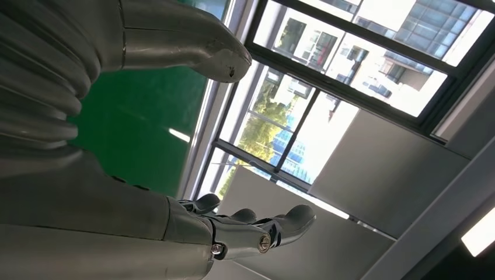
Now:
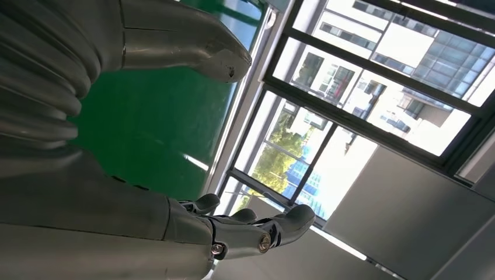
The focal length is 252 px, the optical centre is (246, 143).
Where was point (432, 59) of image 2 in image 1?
[414, 21]
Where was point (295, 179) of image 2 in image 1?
[280, 149]
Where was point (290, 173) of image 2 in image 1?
[276, 143]
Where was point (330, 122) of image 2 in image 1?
[313, 89]
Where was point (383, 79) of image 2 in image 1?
[365, 44]
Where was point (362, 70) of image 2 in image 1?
[343, 35]
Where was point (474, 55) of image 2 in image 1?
[454, 16]
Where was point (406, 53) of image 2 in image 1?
[388, 16]
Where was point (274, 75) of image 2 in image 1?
[254, 41]
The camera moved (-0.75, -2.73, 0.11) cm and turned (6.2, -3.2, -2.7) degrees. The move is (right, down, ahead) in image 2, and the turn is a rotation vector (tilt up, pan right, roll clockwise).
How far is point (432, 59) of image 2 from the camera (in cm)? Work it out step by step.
Match in image 1: (414, 21)
Lens distortion: small
Corrected for the turn = (414, 21) rotated by (-6.2, 3.2, 2.7) degrees = (432, 57)
Parallax in y = 57 − 59 = -2 px, too small to triangulate
Depth ≈ 251.1 cm
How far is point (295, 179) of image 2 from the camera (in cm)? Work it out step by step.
Match in image 1: (280, 149)
Lens distortion: small
Corrected for the turn = (280, 149) rotated by (-6.2, 3.2, 2.7) degrees = (294, 179)
Parallax in x = 294 − 295 = -1 px, too small to triangulate
Depth ≈ 319.9 cm
